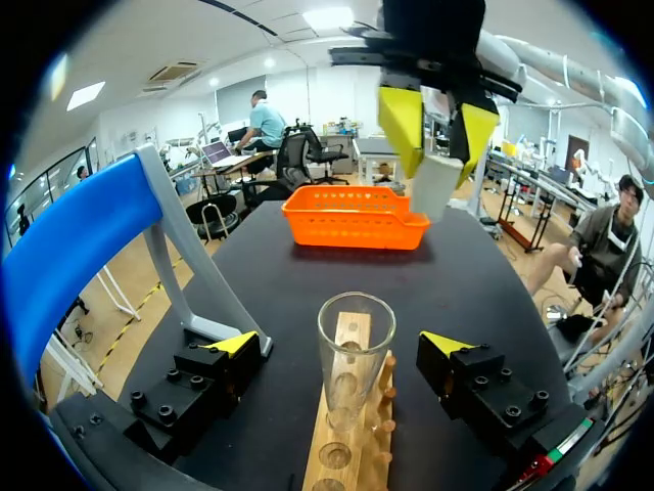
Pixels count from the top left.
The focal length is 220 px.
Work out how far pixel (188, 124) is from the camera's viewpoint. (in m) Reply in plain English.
Relative to the camera, pixel (188, 124) sits at a depth of 3.659 m.
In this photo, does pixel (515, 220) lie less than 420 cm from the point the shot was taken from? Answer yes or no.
Yes
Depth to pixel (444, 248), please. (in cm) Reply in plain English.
The range from the camera to pixel (444, 248) is 44.0 cm.
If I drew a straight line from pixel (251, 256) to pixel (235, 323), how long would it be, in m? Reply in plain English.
The direct distance between pixel (251, 256) and pixel (235, 323) works out to 0.239 m.
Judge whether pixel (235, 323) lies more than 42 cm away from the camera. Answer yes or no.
No
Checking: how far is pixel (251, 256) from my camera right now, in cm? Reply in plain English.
Pixel (251, 256) is at a depth of 43.8 cm.
